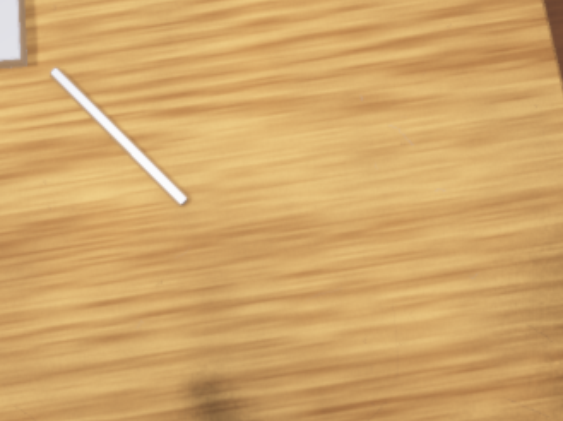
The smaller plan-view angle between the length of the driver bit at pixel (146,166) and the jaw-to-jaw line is 46°.
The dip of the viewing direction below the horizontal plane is 82°.
